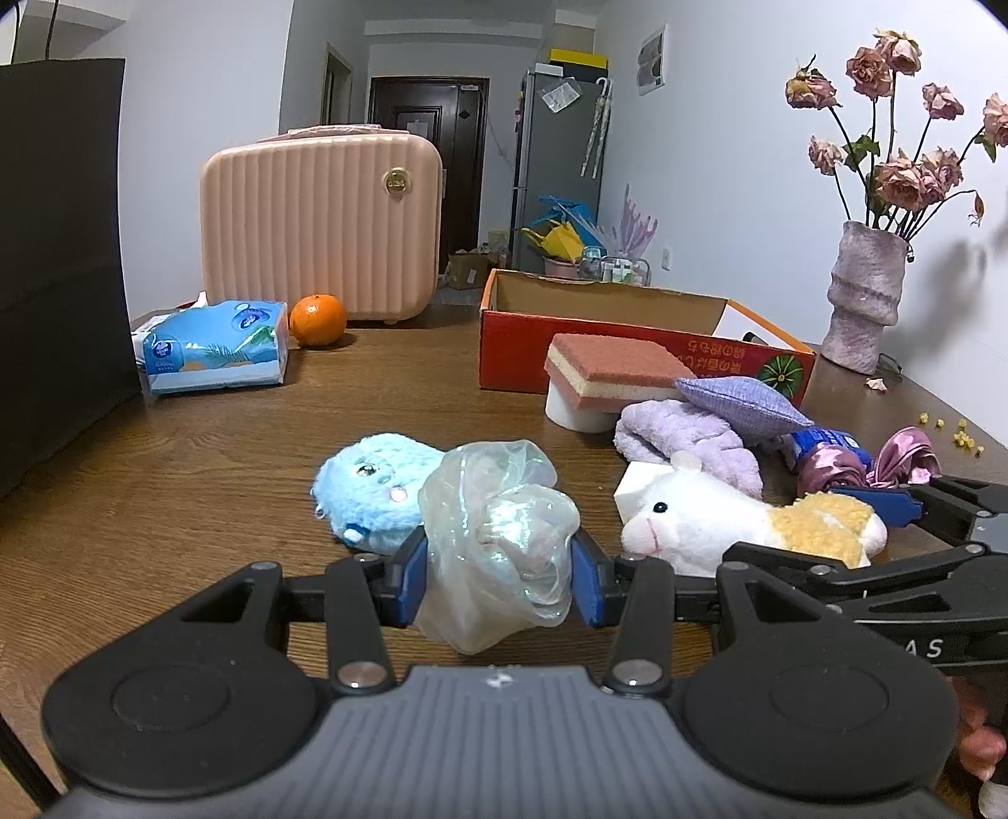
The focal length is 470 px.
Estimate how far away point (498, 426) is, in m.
0.352
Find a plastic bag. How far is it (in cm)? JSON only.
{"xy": [498, 527], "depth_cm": 12.2}
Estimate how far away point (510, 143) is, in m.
4.075
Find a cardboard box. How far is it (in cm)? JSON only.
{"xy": [516, 348], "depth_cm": 38.7}
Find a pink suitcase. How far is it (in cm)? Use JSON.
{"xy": [309, 211], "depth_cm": 46.9}
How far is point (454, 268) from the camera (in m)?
4.169
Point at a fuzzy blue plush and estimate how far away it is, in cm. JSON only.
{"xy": [365, 487], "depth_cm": 21.1}
